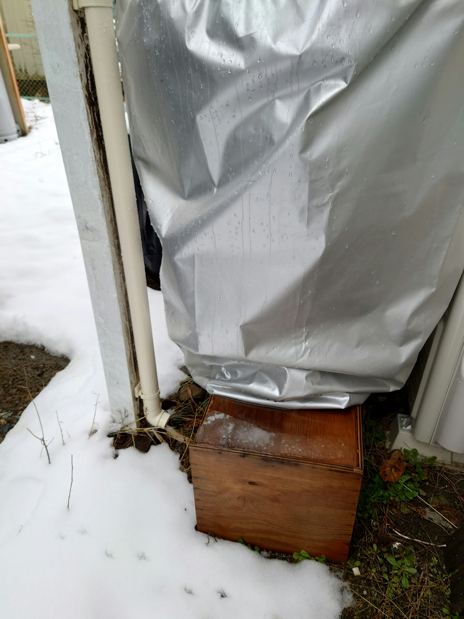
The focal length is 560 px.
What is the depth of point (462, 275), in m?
1.168
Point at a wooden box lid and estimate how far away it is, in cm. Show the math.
Position in the image: (284, 431)
Edge pixels: (201, 423), (360, 440)
Span in pixels = √((360 - 201)² + (440 - 423)²) = 160 px
Actual span ≈ 34.2 cm
Distance = focal length × actual span / span in pixels = 560 × 34.2 / 160 = 119.7 cm
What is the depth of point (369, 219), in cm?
103.4
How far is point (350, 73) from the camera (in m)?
0.914
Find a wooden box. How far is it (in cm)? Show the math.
Position in the image: (278, 476)
Edge pixels: (190, 453), (357, 498)
Span in pixels = √((357 - 190)² + (498 - 453)²) = 173 px
Actual span ≈ 37.0 cm
Distance = focal length × actual span / span in pixels = 560 × 37.0 / 173 = 119.8 cm
